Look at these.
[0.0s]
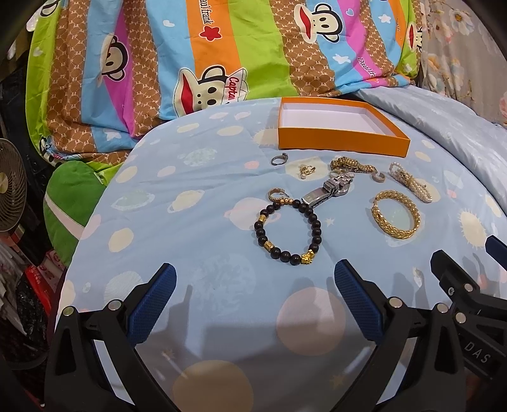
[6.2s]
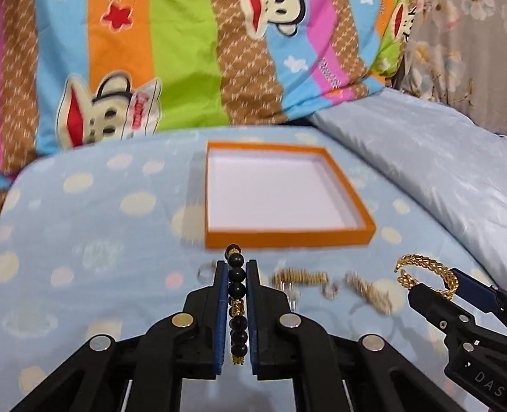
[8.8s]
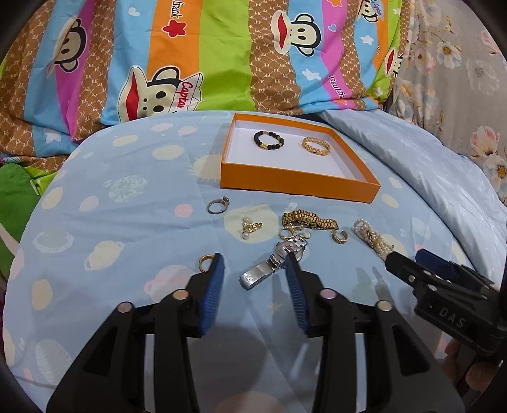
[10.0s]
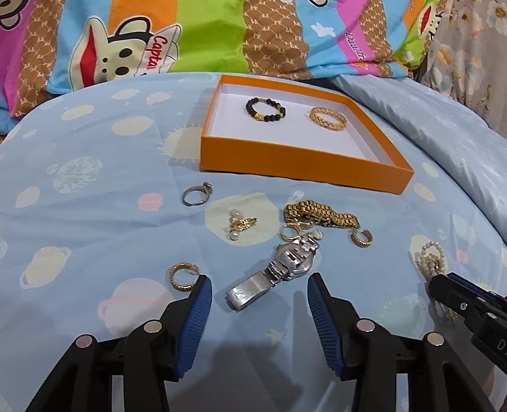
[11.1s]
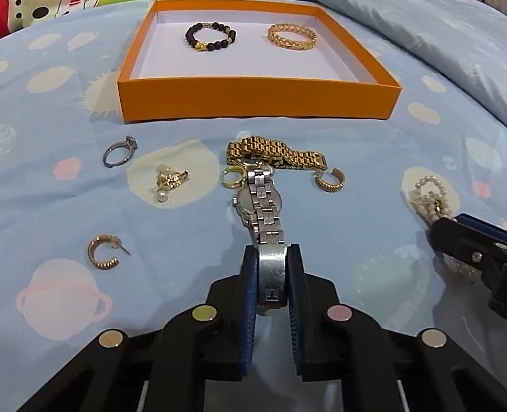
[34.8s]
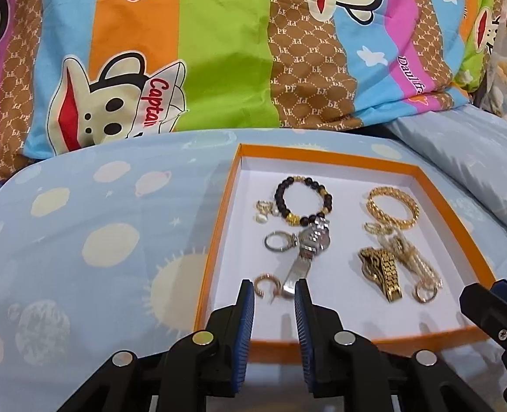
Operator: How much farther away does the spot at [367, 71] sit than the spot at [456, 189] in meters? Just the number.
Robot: 0.108
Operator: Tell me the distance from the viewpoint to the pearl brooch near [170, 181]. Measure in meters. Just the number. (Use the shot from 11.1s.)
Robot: 0.165
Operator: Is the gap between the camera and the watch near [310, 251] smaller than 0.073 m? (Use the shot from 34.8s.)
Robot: no
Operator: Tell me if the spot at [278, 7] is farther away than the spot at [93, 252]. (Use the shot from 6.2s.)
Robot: yes
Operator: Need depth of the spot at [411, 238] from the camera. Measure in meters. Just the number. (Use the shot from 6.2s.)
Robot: 0.344
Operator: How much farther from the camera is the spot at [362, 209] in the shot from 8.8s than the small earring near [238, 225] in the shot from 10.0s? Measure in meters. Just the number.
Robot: 0.059
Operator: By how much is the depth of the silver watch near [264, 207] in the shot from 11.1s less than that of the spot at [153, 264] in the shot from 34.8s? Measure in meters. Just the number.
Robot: 0.032
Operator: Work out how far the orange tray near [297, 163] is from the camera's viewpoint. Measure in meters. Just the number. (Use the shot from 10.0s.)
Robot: 0.197
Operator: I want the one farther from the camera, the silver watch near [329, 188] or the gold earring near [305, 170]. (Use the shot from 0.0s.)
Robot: gold earring
